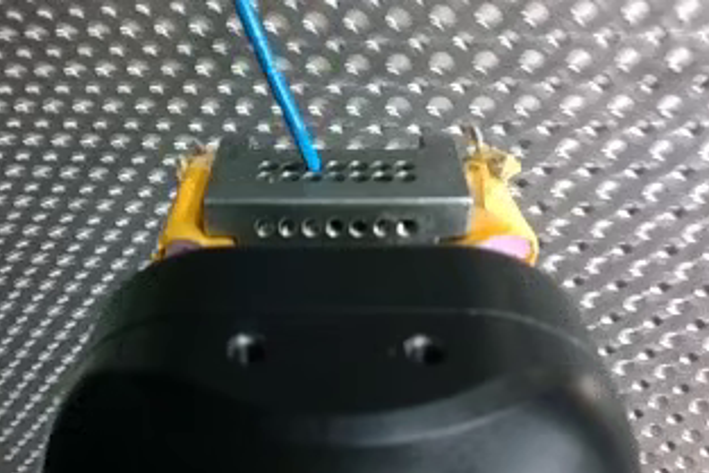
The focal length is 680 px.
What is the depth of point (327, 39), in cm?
32.7
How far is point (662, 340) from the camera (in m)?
0.354
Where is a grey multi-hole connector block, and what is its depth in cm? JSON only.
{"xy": [388, 195], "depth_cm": 12.1}
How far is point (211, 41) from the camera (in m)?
0.345
